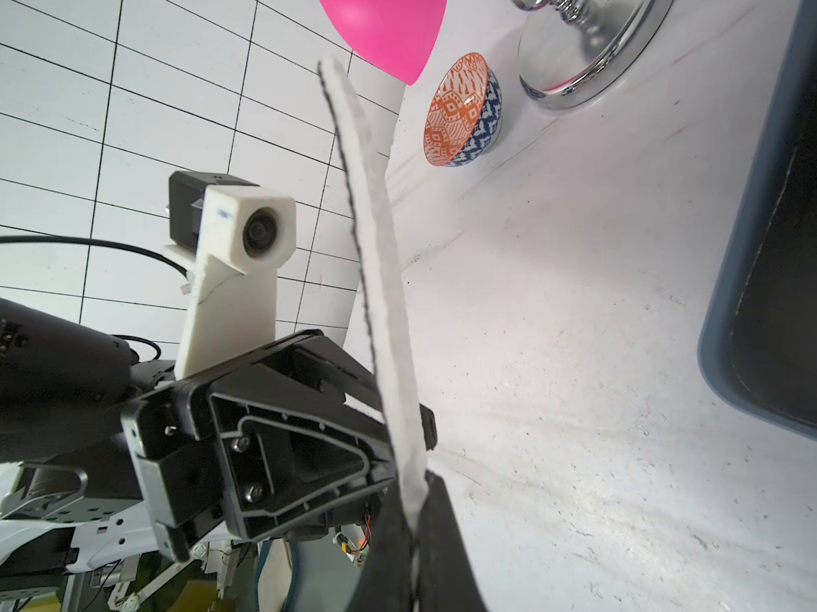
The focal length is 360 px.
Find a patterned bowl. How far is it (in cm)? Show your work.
Pixel: (474, 124)
Edges: (461, 164), (464, 56)
Size in pixels = √((464 - 461)² + (164 - 56)²) = 108 px
Actual size ≈ 12.0 cm
Depth = focal length · actual size / size in pixels = 360 · 12.0 / 108 = 40.0 cm
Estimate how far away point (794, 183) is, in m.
0.176
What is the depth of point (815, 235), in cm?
16.8
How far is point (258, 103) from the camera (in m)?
0.632
